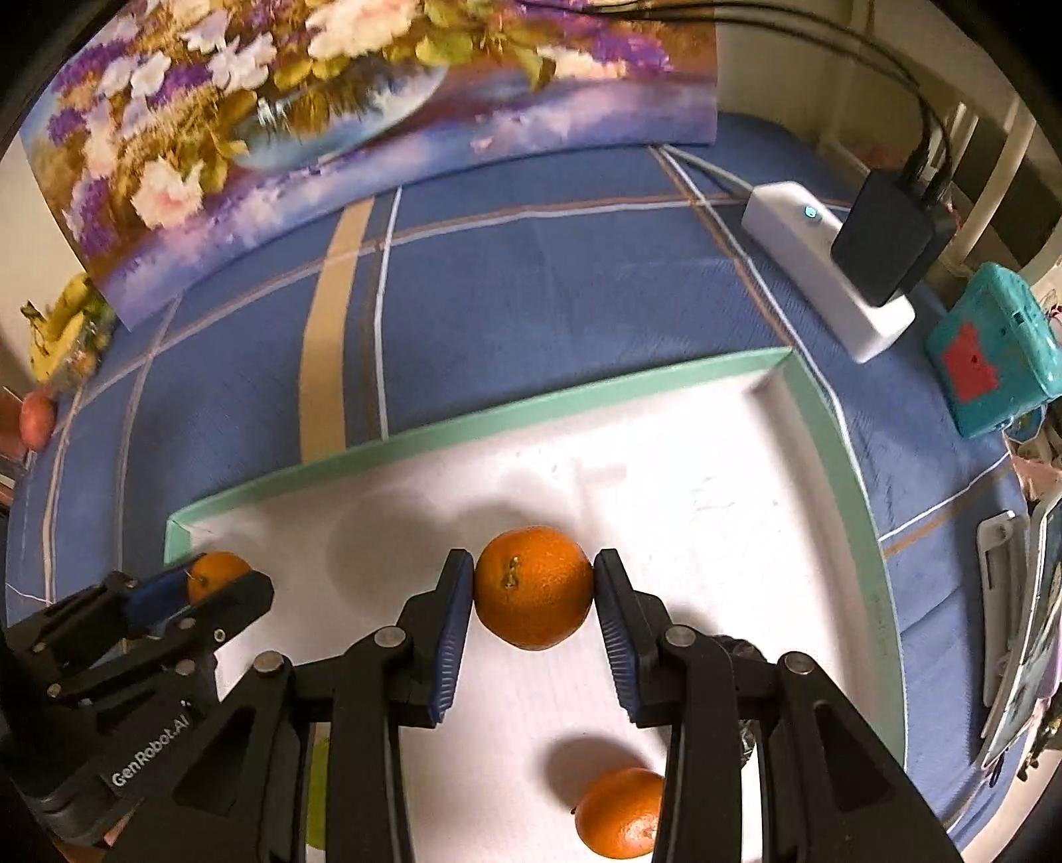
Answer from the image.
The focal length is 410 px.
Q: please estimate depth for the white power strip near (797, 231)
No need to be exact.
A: From where the picture was taken, the white power strip near (797, 231) is about 16 cm away.
